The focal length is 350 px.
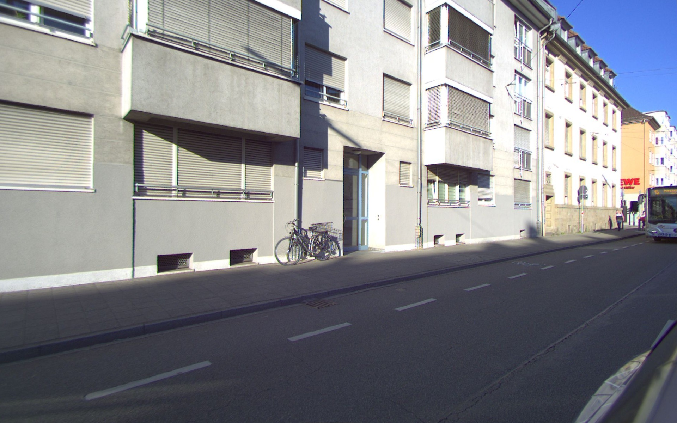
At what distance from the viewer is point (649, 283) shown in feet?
23.4

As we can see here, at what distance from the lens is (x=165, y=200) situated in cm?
720

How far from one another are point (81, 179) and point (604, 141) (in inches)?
1388

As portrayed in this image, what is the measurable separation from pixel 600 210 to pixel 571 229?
683 cm

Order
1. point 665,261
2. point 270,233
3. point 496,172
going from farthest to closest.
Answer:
point 496,172 > point 665,261 > point 270,233

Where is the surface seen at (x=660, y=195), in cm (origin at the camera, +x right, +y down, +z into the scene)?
(1748, -61, 1872)

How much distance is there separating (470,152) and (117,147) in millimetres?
11476

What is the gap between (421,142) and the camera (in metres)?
12.7

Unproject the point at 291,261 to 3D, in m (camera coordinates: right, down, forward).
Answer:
(-1.08, 1.31, 8.87)

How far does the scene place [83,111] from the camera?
20.9 feet

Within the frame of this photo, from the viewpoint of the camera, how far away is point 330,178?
999cm

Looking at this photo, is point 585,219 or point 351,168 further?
point 585,219

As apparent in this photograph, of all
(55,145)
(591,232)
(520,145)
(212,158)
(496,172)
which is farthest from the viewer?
(591,232)

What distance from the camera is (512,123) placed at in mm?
17492

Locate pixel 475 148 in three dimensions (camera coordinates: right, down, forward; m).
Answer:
(5.45, -2.18, 13.48)

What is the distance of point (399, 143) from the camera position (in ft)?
39.1

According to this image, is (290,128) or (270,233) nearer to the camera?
(290,128)

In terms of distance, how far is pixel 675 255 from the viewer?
1194 cm

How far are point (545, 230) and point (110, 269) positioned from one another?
21.3 m

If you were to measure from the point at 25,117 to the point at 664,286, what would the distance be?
12.1m

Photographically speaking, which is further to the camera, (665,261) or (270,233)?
(665,261)

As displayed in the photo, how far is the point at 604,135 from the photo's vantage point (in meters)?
28.8

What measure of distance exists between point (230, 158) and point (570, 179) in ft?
80.0
